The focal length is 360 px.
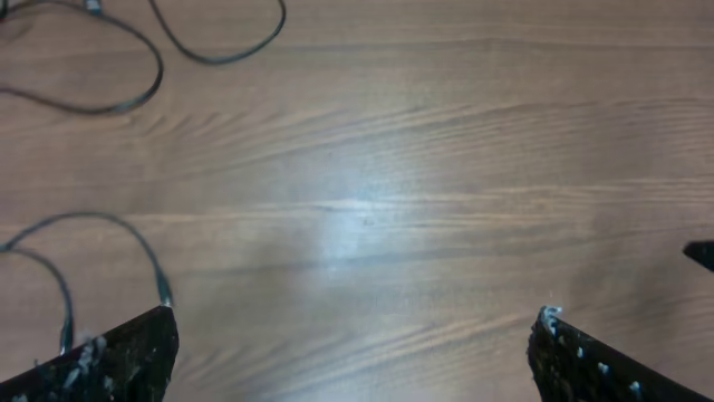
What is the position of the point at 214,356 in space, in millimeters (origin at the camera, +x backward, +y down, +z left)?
(-412, 177, 164)

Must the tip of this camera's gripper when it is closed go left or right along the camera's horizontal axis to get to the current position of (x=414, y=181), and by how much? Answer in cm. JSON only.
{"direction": "right", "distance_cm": 7.4}

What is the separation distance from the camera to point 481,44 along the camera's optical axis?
1.700ft

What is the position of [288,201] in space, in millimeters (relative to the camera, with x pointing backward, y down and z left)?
(-449, 0, 86)

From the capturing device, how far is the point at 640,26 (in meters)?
0.56

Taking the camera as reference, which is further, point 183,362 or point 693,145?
point 693,145

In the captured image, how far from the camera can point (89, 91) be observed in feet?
1.44

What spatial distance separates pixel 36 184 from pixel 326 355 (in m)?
0.39

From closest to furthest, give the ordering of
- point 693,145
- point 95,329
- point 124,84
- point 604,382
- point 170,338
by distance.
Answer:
point 604,382, point 170,338, point 95,329, point 124,84, point 693,145

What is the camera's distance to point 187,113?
44.9 cm

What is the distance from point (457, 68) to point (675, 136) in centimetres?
34.9

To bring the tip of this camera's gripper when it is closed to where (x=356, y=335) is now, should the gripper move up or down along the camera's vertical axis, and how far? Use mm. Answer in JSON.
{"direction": "down", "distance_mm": 127}

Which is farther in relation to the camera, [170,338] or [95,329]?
[95,329]

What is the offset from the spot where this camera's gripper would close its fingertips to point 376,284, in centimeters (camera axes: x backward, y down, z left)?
(-35.3, 6.8, -2.4)

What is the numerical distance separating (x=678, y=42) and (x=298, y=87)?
23.54 inches

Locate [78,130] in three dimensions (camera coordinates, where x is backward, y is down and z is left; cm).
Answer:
(-43.0, -8.6, 33.5)

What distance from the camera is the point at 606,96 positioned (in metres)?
0.53

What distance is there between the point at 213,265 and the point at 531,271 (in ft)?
1.32

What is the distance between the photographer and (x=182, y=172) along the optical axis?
1.436ft

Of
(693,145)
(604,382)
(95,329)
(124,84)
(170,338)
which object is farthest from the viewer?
(693,145)

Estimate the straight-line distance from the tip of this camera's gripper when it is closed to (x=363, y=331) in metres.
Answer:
0.36

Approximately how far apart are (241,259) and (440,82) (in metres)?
0.35

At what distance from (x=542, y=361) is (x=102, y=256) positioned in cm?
46.9

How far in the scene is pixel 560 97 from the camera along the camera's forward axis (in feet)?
1.71

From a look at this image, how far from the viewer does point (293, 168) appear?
1.497ft

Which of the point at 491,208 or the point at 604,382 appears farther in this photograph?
the point at 491,208

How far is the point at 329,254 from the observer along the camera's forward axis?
1.464 feet
